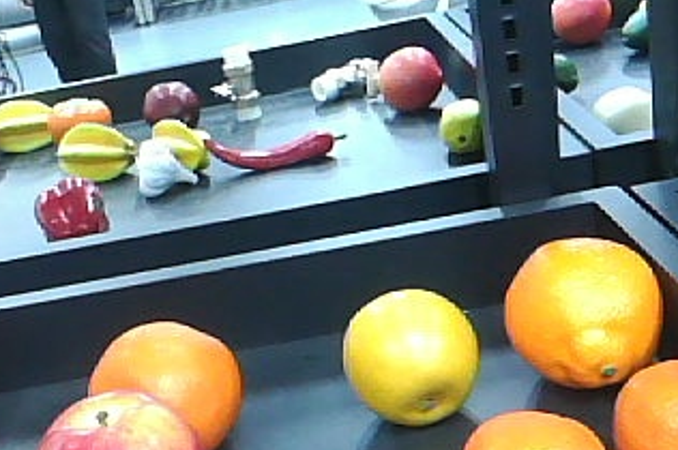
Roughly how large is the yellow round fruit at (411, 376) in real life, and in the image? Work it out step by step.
True span ≈ 8.4 cm
Opposite edges: (411, 290), (411, 425)
Span in pixels = 425 − 290 = 135 px
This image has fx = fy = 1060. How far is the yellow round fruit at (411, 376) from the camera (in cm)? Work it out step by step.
Distance = focal length × true span ÷ span in pixels = 1060 × 8.4 ÷ 135 = 66.0 cm
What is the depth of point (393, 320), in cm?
65.6
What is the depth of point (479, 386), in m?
0.712
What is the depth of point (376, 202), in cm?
90.6
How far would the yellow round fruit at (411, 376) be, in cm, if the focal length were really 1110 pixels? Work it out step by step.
Distance = focal length × true span ÷ span in pixels = 1110 × 8.4 ÷ 135 = 69.1 cm
